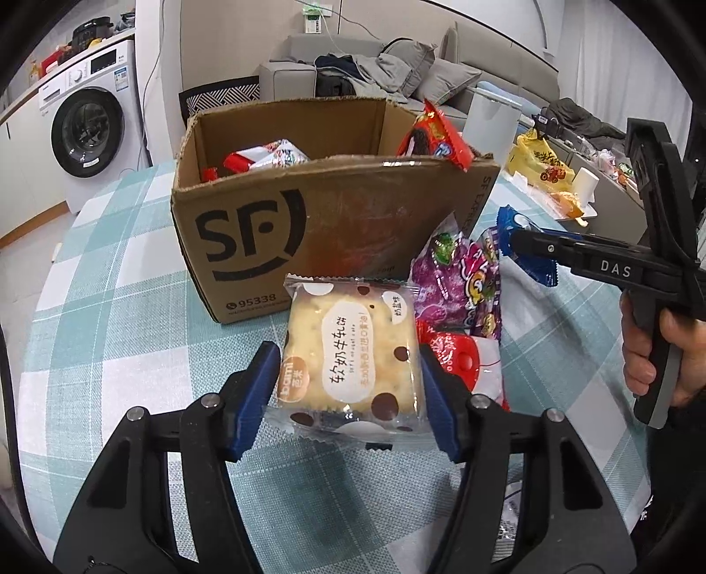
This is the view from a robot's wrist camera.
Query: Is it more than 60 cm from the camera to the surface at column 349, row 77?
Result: yes
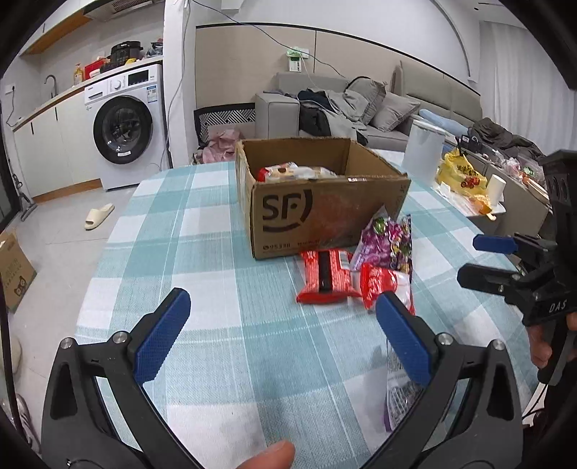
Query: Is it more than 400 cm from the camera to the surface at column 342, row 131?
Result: no
